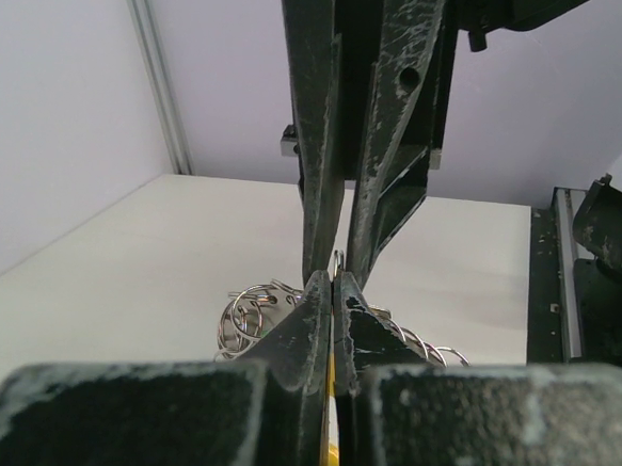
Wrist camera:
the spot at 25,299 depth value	62.2 centimetres
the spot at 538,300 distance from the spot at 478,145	31.8 centimetres
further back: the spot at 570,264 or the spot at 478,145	The spot at 478,145
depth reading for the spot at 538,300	50.7 centimetres
